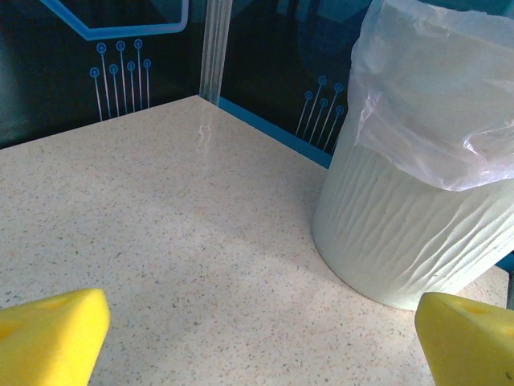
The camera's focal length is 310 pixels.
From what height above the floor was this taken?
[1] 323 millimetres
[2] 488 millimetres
1

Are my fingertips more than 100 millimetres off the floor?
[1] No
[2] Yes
2

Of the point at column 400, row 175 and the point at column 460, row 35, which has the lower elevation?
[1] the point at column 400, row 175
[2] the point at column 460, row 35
1

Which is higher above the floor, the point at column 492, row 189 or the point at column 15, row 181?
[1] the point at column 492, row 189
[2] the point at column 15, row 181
1

